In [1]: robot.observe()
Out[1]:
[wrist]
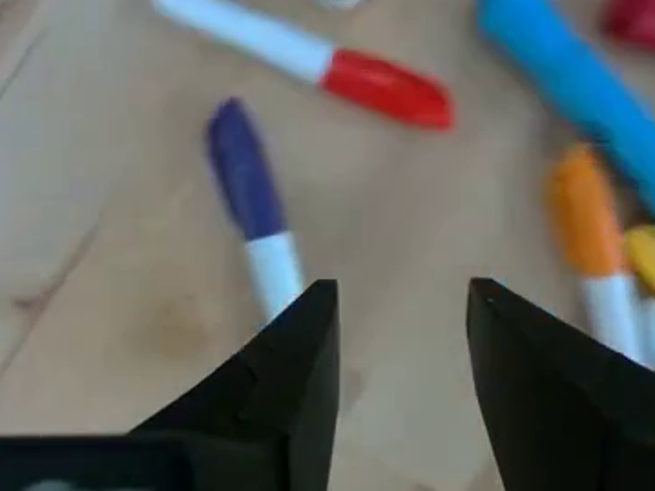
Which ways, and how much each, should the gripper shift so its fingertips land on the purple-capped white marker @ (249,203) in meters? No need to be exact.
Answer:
Head 0.04 m to the left, 0.00 m up and 0.05 m forward.
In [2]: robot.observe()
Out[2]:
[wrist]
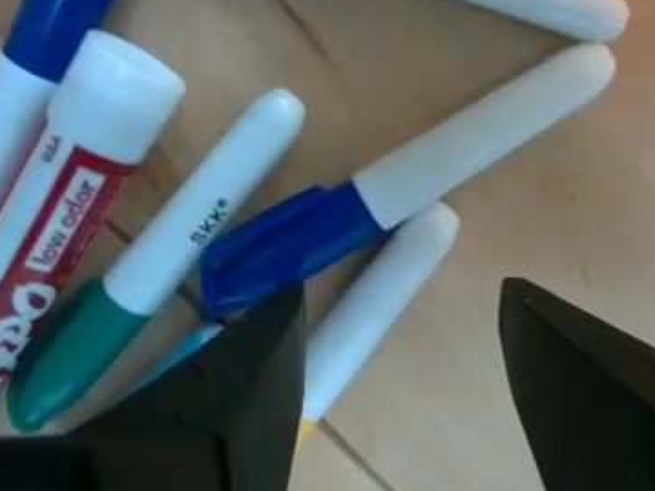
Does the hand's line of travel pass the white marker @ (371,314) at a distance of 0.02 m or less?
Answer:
yep
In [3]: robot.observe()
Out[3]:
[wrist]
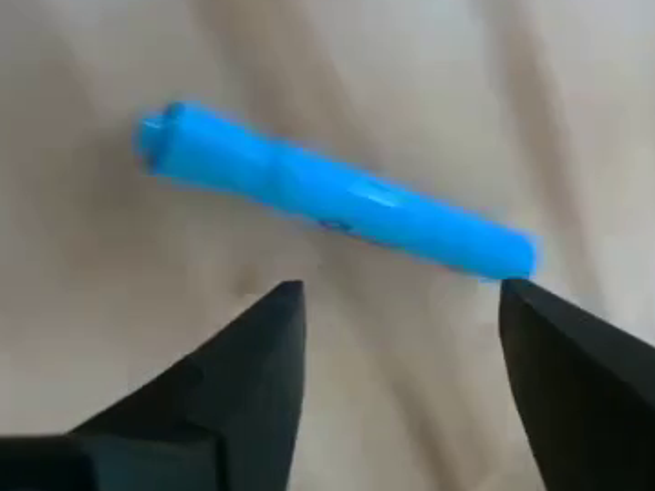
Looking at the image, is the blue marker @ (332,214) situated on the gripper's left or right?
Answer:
Pretty sure it's left.
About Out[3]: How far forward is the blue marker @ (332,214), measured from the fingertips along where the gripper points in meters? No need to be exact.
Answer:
About 0.04 m, forward only.
